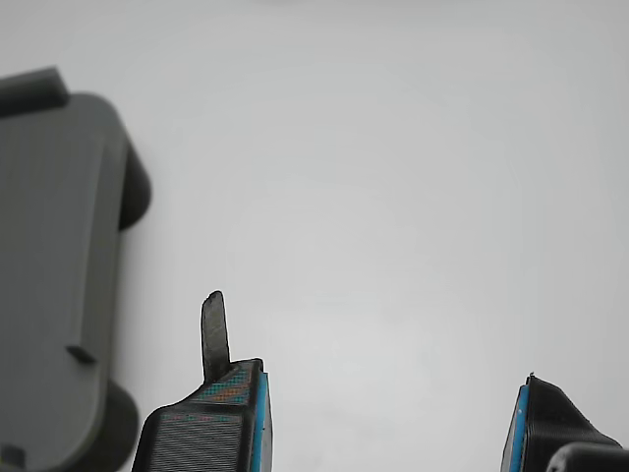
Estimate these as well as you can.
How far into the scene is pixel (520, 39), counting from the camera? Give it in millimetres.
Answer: About 357 millimetres
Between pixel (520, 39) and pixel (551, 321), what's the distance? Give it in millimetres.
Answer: About 169 millimetres
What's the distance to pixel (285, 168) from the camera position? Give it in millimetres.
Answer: About 326 millimetres
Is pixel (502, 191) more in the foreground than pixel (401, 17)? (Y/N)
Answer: Y
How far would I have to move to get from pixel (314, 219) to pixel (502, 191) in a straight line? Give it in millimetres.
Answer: About 91 millimetres
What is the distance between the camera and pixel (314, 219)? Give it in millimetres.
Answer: About 313 millimetres
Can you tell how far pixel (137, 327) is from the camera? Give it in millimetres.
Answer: About 296 millimetres
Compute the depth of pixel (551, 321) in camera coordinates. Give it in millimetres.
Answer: About 287 millimetres
